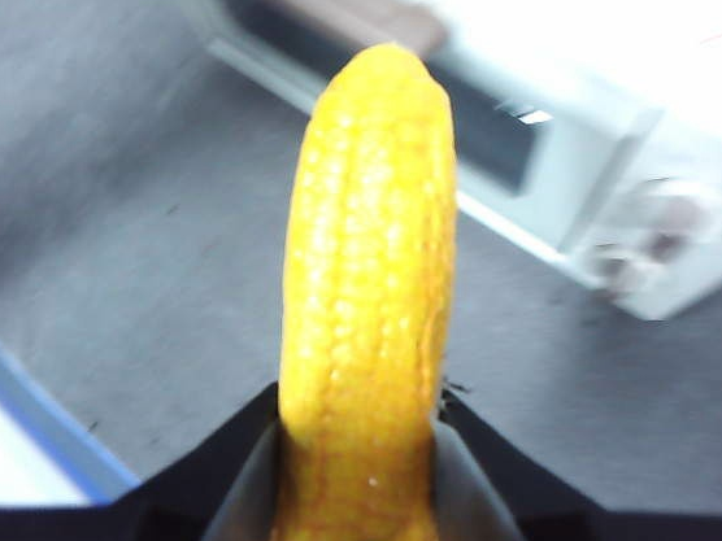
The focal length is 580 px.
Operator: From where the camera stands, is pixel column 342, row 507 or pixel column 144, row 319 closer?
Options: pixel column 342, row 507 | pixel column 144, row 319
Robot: pixel column 342, row 507
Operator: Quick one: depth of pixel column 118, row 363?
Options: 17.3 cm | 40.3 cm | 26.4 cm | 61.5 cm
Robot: 40.3 cm
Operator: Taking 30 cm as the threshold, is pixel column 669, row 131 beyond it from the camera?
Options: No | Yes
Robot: No
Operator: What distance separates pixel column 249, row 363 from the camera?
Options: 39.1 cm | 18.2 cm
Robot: 39.1 cm
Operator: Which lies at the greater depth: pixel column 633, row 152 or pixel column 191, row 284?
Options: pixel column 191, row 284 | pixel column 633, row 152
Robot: pixel column 191, row 284
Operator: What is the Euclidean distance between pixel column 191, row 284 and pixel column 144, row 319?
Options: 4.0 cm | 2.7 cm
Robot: 4.0 cm
